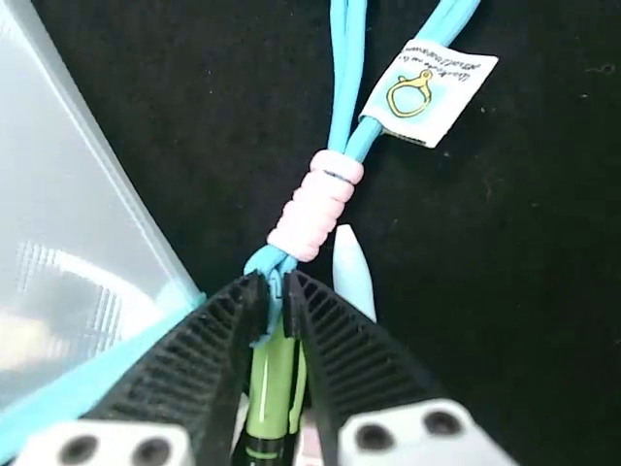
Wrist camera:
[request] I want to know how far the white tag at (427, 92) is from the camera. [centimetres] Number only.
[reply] 13.6
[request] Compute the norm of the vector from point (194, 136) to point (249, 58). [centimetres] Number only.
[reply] 3.0
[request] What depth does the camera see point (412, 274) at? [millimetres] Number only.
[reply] 138
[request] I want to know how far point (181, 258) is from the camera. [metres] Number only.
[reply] 0.142
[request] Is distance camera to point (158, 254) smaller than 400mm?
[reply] yes
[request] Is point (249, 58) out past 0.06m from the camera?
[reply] yes
